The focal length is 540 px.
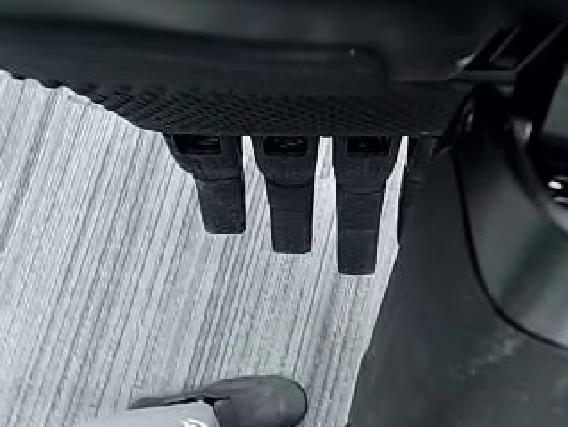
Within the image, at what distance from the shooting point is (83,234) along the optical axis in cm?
55.1

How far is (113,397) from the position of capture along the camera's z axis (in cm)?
52.9

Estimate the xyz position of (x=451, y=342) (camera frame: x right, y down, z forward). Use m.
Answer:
(0.021, 0.016, 0.066)

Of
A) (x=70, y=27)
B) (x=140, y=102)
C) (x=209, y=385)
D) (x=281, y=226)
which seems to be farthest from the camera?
(x=209, y=385)

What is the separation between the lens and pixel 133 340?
1.767 feet

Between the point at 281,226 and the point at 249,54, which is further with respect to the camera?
the point at 281,226

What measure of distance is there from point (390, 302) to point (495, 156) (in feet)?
0.097

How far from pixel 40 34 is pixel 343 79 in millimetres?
32

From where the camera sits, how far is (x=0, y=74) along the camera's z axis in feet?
1.872

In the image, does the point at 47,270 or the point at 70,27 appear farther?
the point at 47,270

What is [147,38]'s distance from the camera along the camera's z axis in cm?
5.9

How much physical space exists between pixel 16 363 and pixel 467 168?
553mm

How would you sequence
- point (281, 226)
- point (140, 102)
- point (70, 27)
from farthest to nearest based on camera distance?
point (281, 226) > point (140, 102) > point (70, 27)

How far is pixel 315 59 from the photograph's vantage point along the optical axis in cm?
6.1

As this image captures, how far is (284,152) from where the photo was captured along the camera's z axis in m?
0.139

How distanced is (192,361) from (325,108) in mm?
491

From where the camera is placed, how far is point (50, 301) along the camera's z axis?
53.8cm

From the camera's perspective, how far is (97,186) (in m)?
0.560

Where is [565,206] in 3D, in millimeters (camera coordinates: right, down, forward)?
(33, -1, 60)

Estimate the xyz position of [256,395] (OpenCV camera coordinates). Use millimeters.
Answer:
(-26, 178, 526)

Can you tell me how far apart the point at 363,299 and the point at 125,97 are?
50.5cm

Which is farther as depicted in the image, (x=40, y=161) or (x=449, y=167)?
(x=40, y=161)

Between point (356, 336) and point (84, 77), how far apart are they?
523 millimetres
